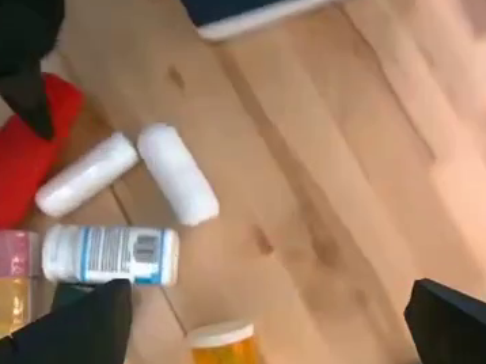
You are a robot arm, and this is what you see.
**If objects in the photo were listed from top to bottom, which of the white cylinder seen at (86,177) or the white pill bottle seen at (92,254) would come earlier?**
the white cylinder

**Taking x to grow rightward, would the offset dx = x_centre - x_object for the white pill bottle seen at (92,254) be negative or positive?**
positive

